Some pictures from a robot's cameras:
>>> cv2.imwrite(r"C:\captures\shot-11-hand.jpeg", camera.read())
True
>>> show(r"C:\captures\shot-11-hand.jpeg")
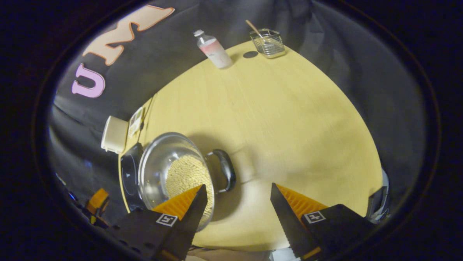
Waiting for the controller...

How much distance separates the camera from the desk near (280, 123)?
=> 9.4 inches
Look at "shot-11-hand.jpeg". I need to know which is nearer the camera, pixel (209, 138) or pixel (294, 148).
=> pixel (294, 148)
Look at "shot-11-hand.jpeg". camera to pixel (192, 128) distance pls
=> 13.4 inches
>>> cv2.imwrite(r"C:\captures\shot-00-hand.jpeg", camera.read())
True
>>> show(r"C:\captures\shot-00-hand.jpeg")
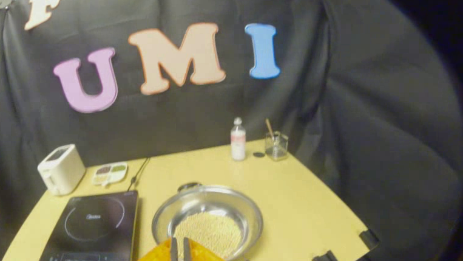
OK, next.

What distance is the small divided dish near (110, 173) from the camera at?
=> 27.8 inches
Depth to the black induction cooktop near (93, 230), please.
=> 13.6 inches
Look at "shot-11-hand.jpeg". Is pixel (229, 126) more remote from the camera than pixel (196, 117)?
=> no
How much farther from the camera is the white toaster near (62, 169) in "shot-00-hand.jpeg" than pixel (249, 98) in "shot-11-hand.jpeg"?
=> 9.3 inches
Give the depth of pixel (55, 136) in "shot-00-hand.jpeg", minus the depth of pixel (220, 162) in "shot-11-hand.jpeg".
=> 15.8 inches
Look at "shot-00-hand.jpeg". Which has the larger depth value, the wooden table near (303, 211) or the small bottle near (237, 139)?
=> the small bottle
